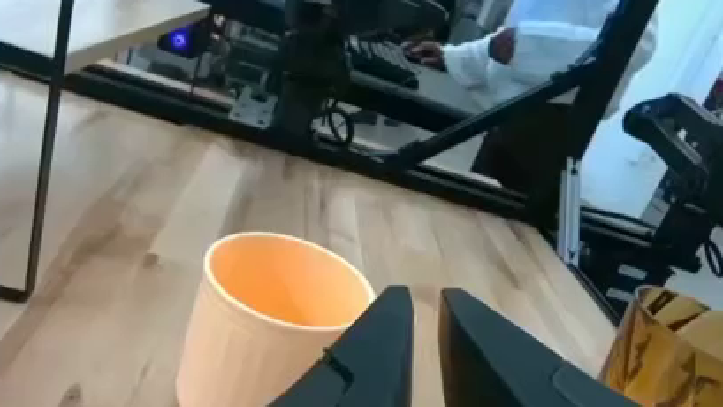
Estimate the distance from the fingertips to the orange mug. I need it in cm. Approx. 15.4 centimetres
